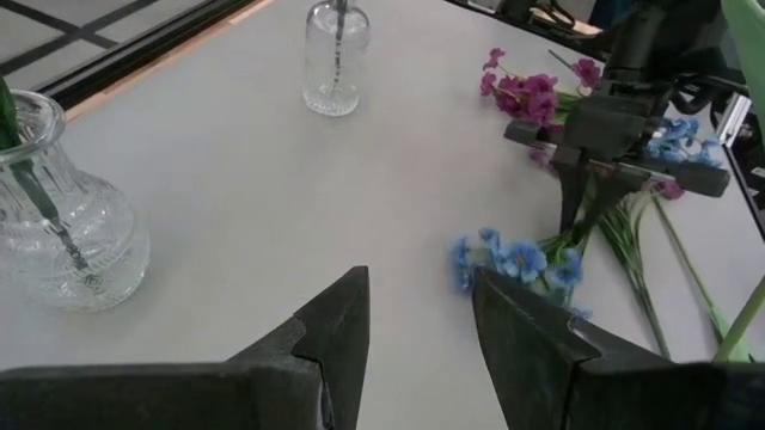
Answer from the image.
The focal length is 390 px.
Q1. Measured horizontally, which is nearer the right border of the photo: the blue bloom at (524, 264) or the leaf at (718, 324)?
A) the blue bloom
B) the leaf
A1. B

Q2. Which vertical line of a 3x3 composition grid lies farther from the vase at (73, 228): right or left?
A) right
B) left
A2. A

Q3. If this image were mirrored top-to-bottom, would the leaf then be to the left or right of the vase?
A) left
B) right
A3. B

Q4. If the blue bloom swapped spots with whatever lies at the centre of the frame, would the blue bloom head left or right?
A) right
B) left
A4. B

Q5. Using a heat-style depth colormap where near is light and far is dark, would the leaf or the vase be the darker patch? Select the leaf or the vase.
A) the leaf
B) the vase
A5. A

